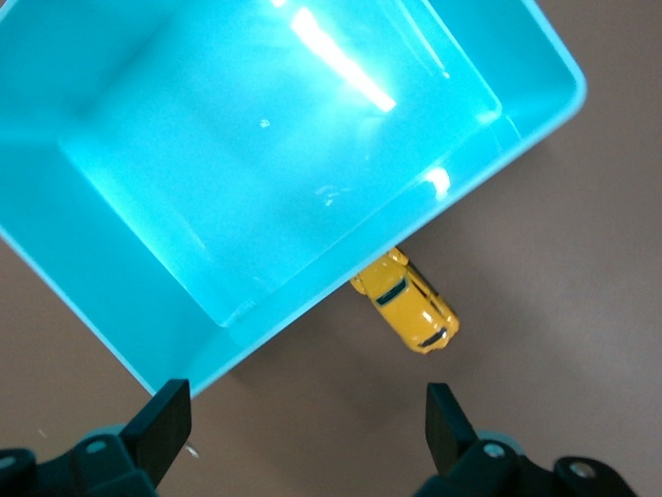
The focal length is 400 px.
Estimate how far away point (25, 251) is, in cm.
25.8
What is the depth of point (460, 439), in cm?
11.5
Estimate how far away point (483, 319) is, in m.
0.339
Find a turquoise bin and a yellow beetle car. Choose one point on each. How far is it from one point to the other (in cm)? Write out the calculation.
Turquoise bin: at (212, 157), depth ≈ 32.9 cm
Yellow beetle car: at (396, 289), depth ≈ 31.1 cm
Difference across the image ≈ 18.2 cm
Depth difference = 32.9 − 31.1 = 1.8 cm
Straight-line distance = √(difference across the image² + depth difference²) = √(18.2² + 1.8²) = 18.3 cm
